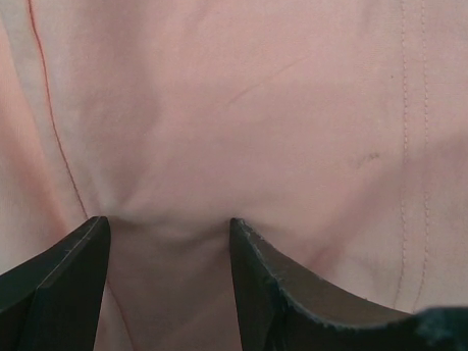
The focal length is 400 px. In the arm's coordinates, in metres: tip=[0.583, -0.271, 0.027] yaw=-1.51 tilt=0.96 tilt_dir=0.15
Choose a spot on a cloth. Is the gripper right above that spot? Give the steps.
Cloth: at (173, 76)
Where the gripper would land: (171, 226)
Gap right in the image ≈ 0.002 m
Gap up in the image ≈ 0.060 m
Image right, in the arm's axes = (cos(yaw), sin(yaw)) = (cos(-1.51), sin(-1.51)) = (0.061, -0.998)
Image up, in the arm's axes = (-sin(yaw), cos(yaw)) = (0.998, 0.061)
Move = gap right * image right + gap up * image up = 0.002 * (0.061, -0.998) + 0.060 * (0.998, 0.061) = (0.060, 0.002) m
New position = tip + move = (0.583, -0.271) + (0.060, 0.002) = (0.643, -0.269) m
Length of the move = sqrt(0.060^2 + 0.002^2) = 0.060 m
Lined up (within 0.02 m)? 0.060 >= 0.02, so no
